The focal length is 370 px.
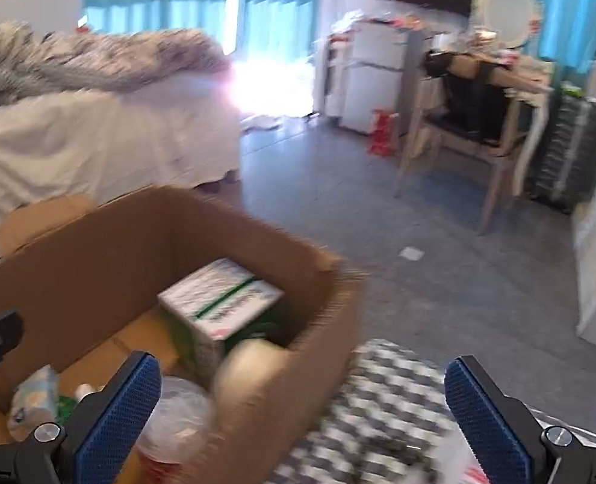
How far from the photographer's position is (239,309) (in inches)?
11.47

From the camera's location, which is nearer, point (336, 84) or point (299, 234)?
point (299, 234)

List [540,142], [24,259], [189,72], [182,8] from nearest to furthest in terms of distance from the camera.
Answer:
[24,259] → [189,72] → [540,142] → [182,8]

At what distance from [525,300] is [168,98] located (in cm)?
147.6

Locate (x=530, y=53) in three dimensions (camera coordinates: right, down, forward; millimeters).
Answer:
(1457, -1203, 1786)

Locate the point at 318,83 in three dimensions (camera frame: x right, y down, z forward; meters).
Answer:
(0.140, -1.129, 2.481)

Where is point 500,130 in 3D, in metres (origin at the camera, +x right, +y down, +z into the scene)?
(0.809, -0.455, 1.285)

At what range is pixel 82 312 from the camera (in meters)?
0.322

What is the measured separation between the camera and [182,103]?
1.260 m

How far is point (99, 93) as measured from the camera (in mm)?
990

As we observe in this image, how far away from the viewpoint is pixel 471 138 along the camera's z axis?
52.70 inches

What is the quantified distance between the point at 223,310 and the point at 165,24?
3.121 metres

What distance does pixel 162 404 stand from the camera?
225mm

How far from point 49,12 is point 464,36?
106.97 inches

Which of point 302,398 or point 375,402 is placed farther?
point 375,402

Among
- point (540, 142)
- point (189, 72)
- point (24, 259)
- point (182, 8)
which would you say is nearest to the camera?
point (24, 259)

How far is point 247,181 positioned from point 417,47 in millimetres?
1434

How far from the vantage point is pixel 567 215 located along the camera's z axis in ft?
5.953

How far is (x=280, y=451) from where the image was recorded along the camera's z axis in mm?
219

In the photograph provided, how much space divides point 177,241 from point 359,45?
2.273m

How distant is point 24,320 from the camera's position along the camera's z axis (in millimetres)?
265

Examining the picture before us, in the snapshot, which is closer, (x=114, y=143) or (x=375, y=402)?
(x=375, y=402)

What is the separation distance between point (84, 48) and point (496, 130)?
163.3cm
